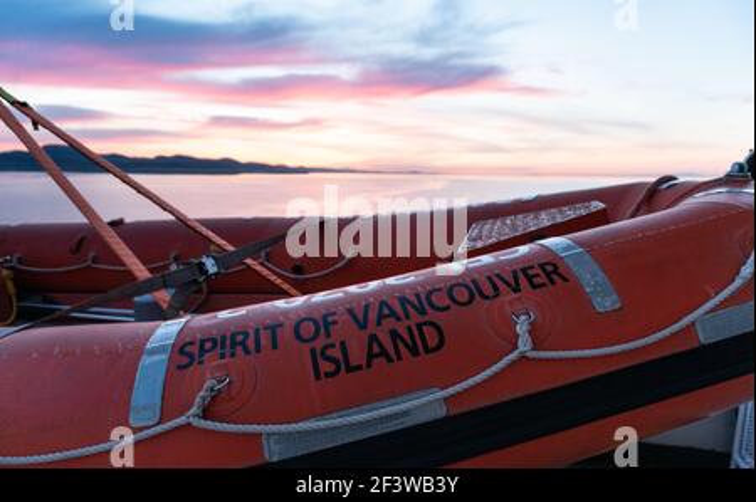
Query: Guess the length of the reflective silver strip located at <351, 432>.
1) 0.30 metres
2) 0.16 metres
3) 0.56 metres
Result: 1
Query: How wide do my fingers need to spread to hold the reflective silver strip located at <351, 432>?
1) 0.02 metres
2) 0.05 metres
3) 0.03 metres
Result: 2
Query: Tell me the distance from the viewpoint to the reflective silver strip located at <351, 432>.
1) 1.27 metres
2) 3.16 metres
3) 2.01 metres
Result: 1
